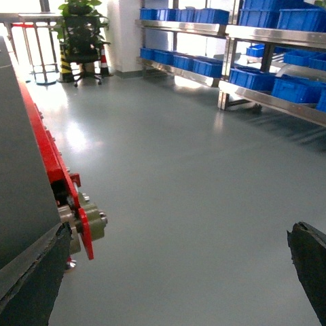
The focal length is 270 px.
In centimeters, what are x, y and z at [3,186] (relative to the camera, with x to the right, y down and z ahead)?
(-29.4, 4.4, 49.1)

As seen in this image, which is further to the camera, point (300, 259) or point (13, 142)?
point (13, 142)

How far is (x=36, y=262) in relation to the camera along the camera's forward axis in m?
0.075

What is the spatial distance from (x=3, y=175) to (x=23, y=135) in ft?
0.650

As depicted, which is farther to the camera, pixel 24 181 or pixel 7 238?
pixel 24 181

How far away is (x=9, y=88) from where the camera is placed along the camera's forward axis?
106.7 cm

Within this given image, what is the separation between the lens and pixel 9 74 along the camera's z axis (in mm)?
1268

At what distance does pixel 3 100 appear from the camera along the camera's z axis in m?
0.945

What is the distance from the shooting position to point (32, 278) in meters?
0.072

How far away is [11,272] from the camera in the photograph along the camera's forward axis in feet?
0.237

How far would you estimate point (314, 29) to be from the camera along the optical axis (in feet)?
7.004

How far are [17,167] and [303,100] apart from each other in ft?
8.191

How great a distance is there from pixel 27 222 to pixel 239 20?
288.2 cm

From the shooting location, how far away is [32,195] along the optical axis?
472 millimetres

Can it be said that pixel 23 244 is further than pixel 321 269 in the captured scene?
Yes

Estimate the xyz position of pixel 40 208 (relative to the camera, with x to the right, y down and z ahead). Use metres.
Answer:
(-0.204, 0.076, 0.445)

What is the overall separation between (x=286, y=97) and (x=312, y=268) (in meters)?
2.735
